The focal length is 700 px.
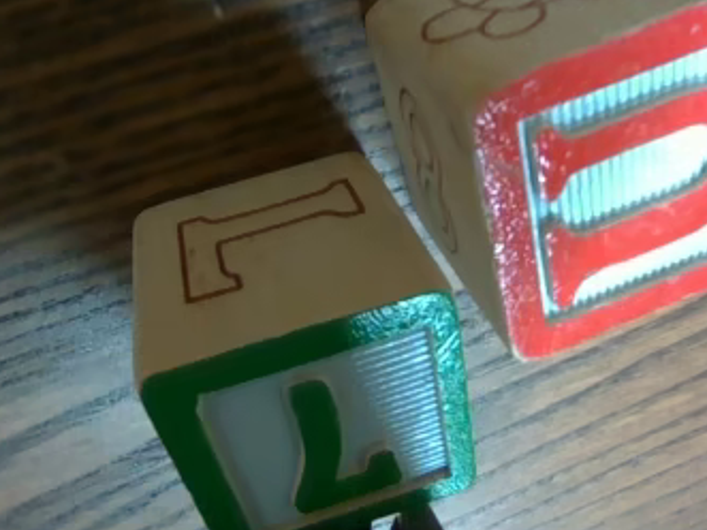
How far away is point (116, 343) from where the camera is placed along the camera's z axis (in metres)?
0.091

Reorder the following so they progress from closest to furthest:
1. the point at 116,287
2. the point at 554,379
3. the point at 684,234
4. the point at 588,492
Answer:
the point at 684,234 → the point at 116,287 → the point at 554,379 → the point at 588,492

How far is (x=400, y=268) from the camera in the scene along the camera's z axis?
65 millimetres

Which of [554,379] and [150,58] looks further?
[554,379]

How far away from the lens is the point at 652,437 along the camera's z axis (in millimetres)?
133

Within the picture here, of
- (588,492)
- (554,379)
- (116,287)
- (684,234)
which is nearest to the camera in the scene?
(684,234)

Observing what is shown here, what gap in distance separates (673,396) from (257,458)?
3.64 inches

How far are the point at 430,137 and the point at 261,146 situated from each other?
24 mm

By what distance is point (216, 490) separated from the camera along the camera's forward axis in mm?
67

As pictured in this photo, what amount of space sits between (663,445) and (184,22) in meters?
0.118

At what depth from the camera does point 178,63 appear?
75 mm

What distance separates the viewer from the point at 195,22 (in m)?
0.073

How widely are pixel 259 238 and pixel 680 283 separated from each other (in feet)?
0.139

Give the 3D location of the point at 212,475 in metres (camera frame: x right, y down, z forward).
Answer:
(-0.014, 0.020, 0.066)

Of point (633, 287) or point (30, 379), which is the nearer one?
point (633, 287)

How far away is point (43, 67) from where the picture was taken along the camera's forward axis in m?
0.072

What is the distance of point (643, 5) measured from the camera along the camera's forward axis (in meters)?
0.055

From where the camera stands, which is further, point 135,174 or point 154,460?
point 154,460

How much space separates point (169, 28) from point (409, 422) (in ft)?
0.155

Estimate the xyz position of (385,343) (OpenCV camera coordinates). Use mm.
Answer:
(3, 7, 63)

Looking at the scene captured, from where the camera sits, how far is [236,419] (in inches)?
2.51

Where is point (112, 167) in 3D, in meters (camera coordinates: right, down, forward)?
(-0.027, -0.011, 0.079)

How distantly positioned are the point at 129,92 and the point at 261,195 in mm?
18
